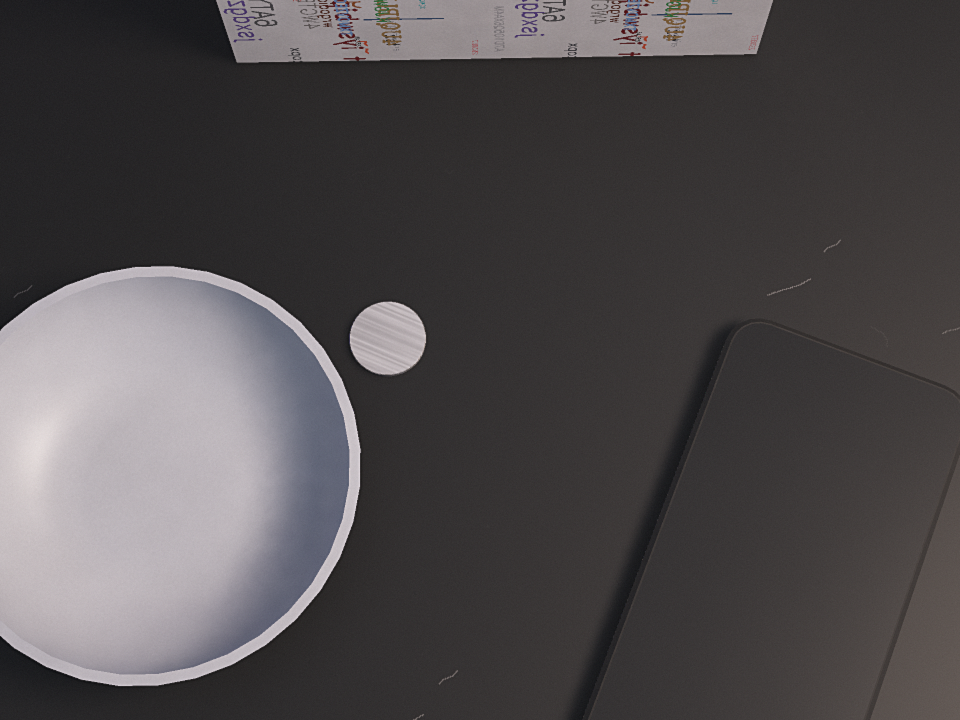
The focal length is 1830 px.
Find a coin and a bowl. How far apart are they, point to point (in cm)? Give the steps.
Coin: pixel (387, 339), depth ≈ 54.1 cm
Bowl: pixel (166, 475), depth ≈ 52.9 cm
Offset across the image ≈ 7.5 cm
Depth offset = 54.1 − 52.9 = 1.2 cm
Straight-line distance = √(offset across the image² + depth offset²) = √(7.5² + 1.2²) = 7.6 cm
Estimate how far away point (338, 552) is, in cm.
49.5
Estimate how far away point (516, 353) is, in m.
0.542
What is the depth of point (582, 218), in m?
0.553
